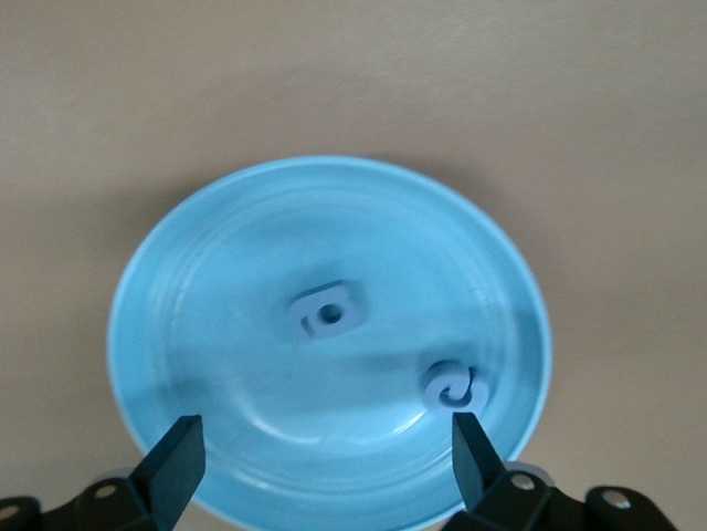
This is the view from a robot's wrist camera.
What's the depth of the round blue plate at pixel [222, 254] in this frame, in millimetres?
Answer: 196 millimetres
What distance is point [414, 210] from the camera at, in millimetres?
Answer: 183 millimetres
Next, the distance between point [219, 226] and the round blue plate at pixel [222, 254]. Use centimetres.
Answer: 1.5 centimetres
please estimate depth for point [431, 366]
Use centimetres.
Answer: 21.2 centimetres
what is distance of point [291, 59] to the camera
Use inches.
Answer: 6.9 inches
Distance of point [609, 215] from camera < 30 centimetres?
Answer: yes
